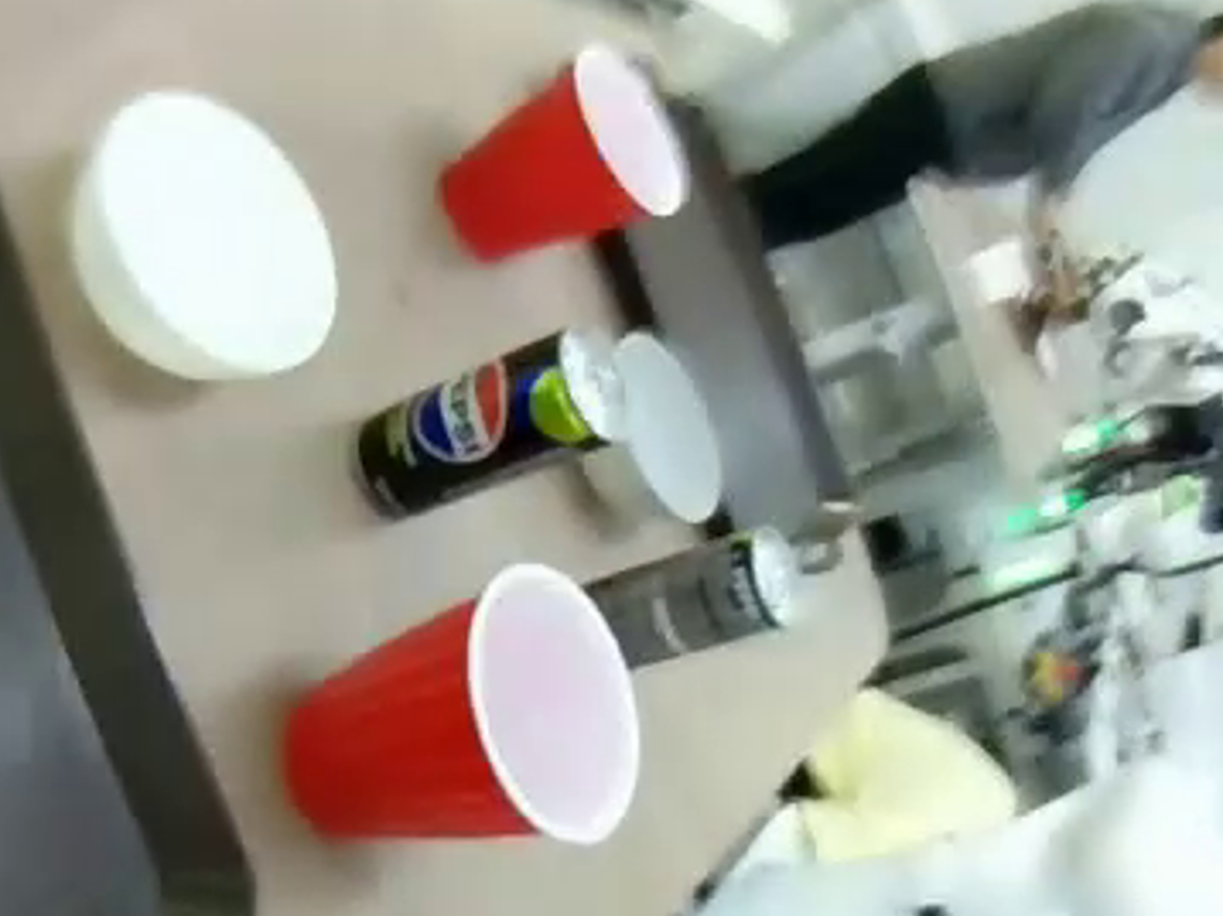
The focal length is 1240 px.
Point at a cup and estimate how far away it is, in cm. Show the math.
Position in the image: (582, 165)
Edges: (512, 110), (613, 226)
Size in pixels = sqrt((613 - 512)**2 + (226 - 110)**2) = 154 px
True size ~ 8.2 cm
Depth = focal length * true size / size in pixels = 1240 * 8.2 / 154 = 66.0 cm
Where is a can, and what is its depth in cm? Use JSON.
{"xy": [544, 405], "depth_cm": 47.7}
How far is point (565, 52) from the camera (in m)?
0.881
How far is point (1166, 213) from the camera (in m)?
4.006
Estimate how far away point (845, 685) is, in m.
0.971
